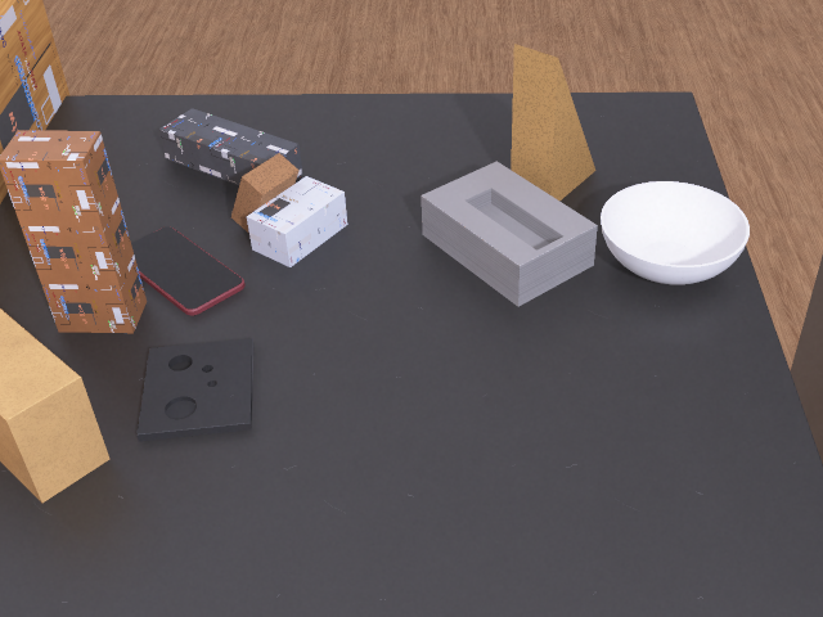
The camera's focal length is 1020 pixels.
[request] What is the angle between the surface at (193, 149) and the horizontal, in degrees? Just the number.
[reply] 90
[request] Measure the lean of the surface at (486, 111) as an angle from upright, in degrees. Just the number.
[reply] 90
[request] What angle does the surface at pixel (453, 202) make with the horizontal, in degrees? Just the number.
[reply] 0
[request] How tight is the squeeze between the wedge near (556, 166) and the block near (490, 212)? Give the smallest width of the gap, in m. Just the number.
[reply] 0.021
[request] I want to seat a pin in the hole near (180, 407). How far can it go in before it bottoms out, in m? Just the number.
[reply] 0.005
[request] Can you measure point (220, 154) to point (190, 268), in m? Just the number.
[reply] 0.182
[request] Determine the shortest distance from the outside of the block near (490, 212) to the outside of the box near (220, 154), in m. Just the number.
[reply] 0.192
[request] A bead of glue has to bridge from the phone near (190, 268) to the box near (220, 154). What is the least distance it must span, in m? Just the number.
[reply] 0.109
